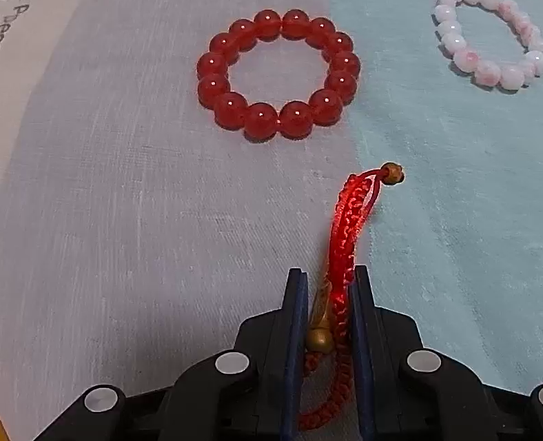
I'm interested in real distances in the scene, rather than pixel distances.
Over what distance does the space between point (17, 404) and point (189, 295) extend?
0.263 feet

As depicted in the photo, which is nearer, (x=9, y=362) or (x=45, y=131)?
(x=9, y=362)

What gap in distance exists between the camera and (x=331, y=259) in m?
0.129

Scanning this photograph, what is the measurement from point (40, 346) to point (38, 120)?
0.102m

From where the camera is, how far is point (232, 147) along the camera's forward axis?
162 mm

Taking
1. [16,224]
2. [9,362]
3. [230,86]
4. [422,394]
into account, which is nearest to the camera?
[422,394]

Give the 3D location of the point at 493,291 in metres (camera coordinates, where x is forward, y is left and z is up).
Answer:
(0.133, -0.077, -0.027)

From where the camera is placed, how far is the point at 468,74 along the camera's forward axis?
0.174 metres

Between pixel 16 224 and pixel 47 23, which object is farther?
pixel 47 23

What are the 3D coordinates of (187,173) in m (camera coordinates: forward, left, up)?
(0.158, 0.032, 0.017)

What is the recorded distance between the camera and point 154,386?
12.6 cm

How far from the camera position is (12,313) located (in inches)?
5.40

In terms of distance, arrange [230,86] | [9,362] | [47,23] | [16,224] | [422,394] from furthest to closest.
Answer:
[47,23]
[230,86]
[16,224]
[9,362]
[422,394]

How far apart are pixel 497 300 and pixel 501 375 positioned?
0.089ft

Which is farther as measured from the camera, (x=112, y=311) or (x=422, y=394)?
(x=112, y=311)

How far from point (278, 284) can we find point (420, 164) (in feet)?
0.235

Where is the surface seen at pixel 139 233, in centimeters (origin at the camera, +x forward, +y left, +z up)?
(14.8, 4.8, -0.5)

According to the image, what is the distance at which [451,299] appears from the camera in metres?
0.133

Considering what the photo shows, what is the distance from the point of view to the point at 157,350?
0.431 ft

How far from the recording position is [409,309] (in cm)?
13.3

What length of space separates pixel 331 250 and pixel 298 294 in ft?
0.096

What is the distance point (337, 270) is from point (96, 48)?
0.538 feet

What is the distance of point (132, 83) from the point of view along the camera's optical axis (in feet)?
0.588
